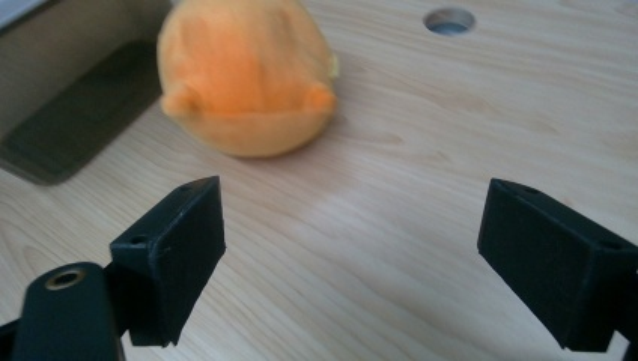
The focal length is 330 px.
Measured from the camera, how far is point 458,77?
0.284 m

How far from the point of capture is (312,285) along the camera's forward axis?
0.204m

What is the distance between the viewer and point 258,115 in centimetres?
20.6

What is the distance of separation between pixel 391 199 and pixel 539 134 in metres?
0.122

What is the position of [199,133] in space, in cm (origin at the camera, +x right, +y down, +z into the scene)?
(-7.6, -3.1, 21.0)

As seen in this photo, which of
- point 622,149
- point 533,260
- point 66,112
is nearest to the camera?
point 533,260

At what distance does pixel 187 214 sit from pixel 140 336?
0.028 metres

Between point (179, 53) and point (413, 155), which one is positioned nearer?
point (179, 53)

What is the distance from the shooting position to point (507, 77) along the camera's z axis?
0.276 metres

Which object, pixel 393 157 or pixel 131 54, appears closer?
pixel 393 157

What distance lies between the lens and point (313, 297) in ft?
0.656

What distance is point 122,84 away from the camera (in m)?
0.353

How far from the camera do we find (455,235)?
0.681 feet

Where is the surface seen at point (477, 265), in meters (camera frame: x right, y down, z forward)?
(0.096, 0.051, 0.196)

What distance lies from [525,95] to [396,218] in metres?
0.155

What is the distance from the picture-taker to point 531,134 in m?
0.240

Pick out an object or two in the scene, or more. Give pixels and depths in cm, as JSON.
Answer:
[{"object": "orange plush toy", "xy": [246, 74], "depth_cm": 19.6}]

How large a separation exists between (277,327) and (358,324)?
0.048 meters
